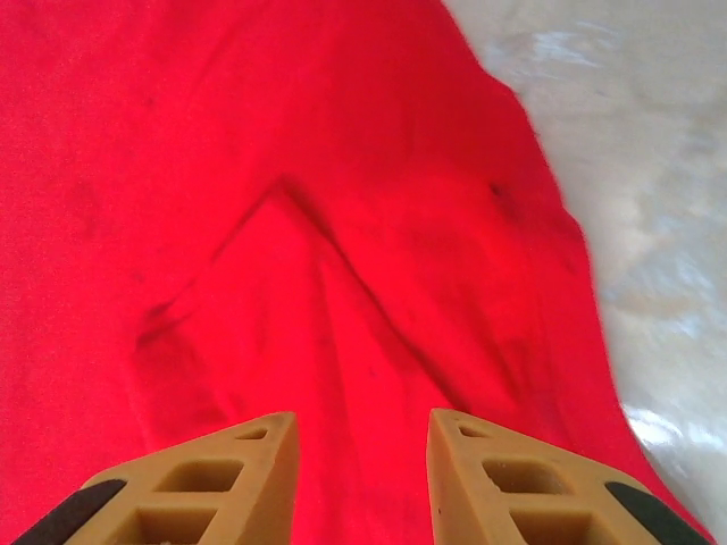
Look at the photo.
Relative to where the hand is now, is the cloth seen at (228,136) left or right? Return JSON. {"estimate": "left"}
